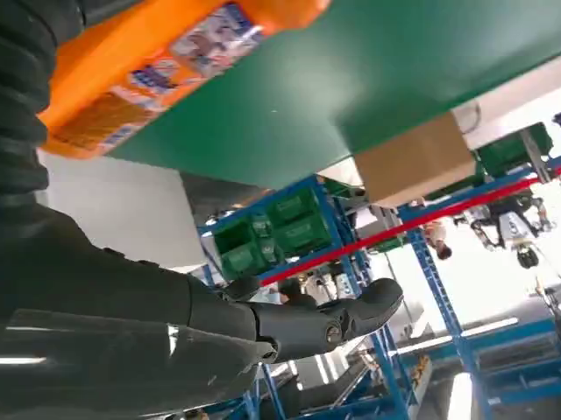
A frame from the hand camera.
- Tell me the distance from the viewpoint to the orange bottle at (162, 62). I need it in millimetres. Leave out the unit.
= 250
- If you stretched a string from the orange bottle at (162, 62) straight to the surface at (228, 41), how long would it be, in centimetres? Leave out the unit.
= 4.5
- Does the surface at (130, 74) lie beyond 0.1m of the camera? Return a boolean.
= true
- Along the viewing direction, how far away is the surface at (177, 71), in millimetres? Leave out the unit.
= 260
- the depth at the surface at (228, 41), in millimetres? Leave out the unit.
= 248
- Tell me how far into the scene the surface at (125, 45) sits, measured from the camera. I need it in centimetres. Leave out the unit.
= 23.7
